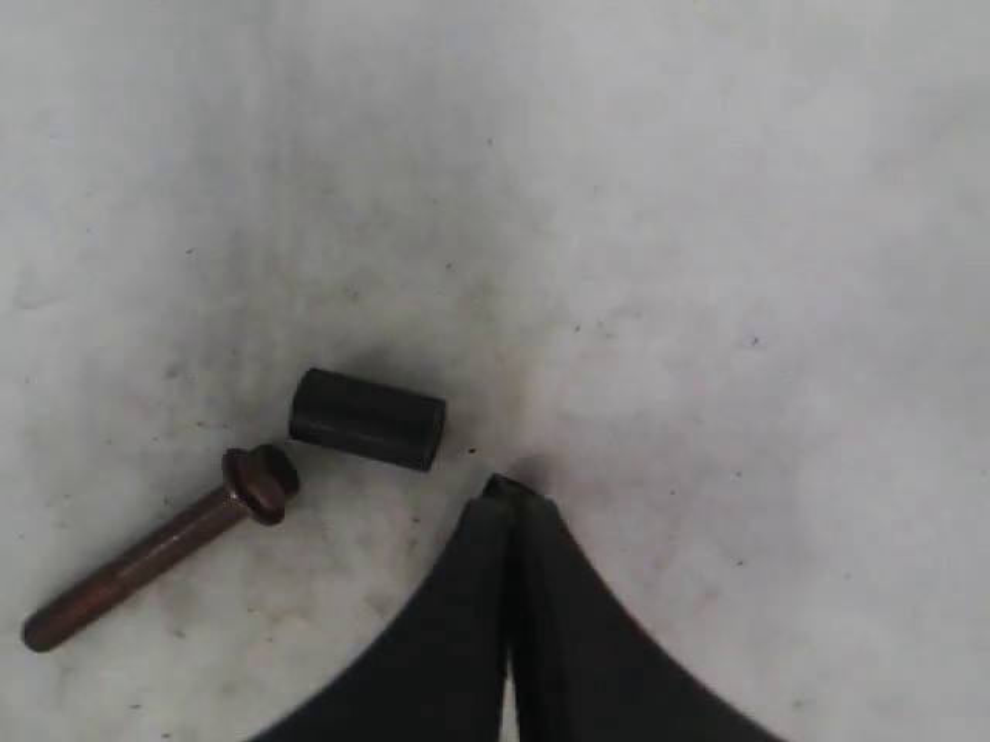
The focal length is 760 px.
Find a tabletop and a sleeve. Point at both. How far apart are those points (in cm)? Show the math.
Tabletop: pixel (696, 232), depth ≈ 19.6 cm
Sleeve: pixel (368, 419), depth ≈ 17.8 cm
Gap in the image plane ≈ 9.3 cm
Depth gap = 19.6 − 17.8 = 1.8 cm
Total distance = √(gap in the image plane² + depth gap²) = √(9.3² + 1.8²) = 9.5 cm
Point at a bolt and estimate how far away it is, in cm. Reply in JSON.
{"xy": [157, 561], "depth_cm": 18.0}
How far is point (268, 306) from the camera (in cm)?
19.3
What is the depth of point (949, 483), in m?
0.191
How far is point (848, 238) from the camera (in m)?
0.196
